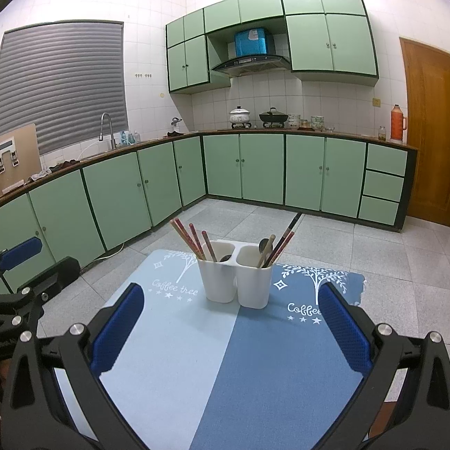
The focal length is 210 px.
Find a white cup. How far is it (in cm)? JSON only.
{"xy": [252, 280], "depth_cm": 39.0}
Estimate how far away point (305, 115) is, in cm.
197.4
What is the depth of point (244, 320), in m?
0.408
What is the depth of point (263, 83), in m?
2.024
